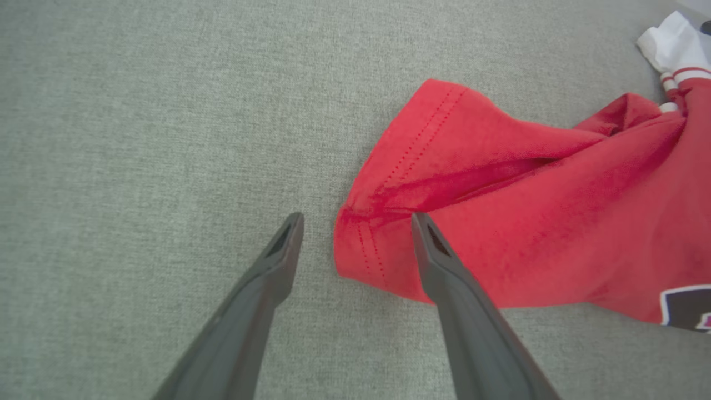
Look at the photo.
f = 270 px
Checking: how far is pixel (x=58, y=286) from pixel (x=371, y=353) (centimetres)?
12.4 cm.

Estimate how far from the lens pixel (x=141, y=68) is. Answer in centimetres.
12.4 cm.

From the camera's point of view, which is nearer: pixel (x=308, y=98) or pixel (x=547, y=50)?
Pixel (x=308, y=98).

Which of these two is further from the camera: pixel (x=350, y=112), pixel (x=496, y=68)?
Pixel (x=496, y=68).

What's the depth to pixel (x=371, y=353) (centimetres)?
10.8 cm.

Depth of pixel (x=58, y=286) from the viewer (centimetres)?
9.7 cm.

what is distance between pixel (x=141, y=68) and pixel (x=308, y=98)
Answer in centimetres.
8.0 cm.

